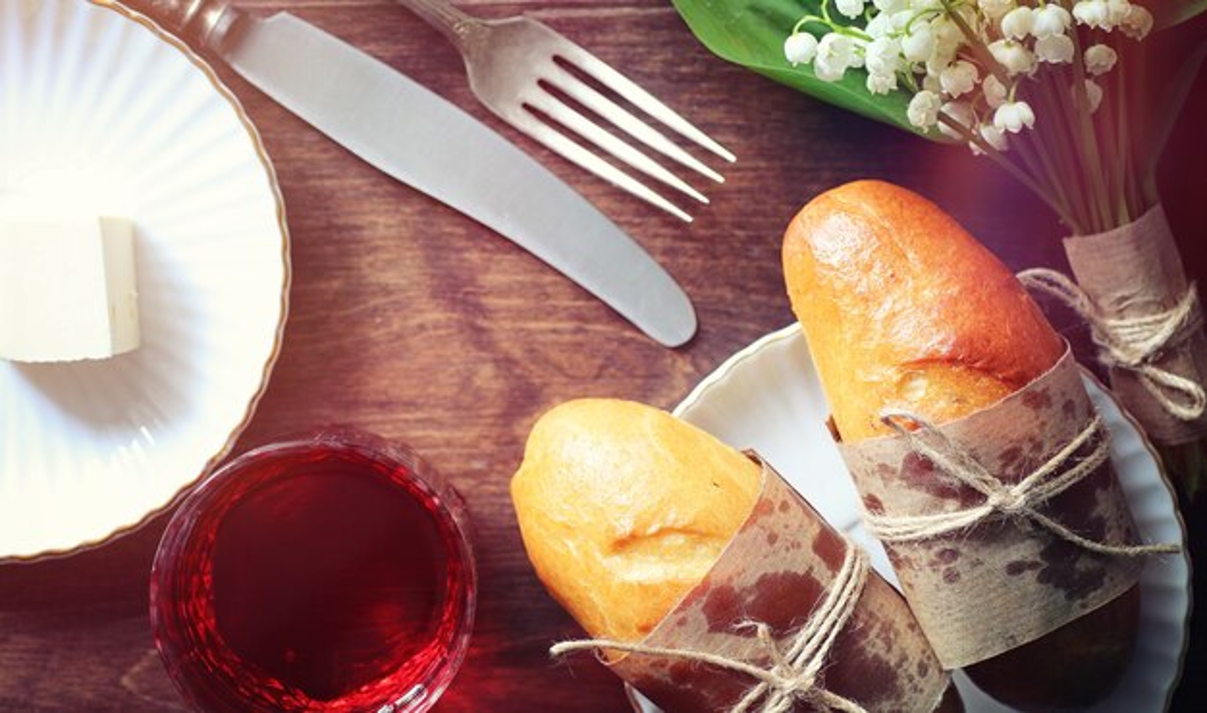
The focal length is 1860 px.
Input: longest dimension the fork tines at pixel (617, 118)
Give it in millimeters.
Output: roughly 58 millimeters
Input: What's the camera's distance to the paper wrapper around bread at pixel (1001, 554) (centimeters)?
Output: roughly 45.8 centimeters
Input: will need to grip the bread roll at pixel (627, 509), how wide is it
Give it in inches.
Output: roughly 2.2 inches
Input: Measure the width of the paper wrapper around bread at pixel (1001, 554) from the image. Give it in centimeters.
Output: roughly 7.2 centimeters
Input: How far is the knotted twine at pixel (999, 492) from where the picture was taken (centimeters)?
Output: roughly 45.0 centimeters
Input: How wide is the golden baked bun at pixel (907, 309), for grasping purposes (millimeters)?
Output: roughly 69 millimeters
